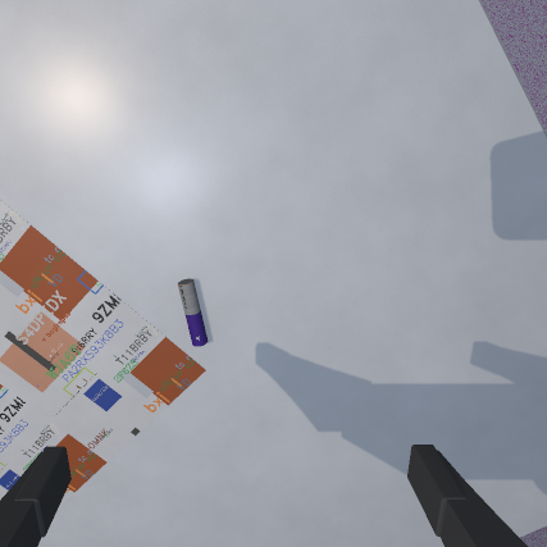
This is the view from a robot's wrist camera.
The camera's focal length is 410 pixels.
depth at the surface at (83, 299) ... 270 mm
distance from fingertips to the battery ... 133 mm
pre-approach end effector alignment for the surface at (37, 36) ... left by 109 mm, up by 150 mm
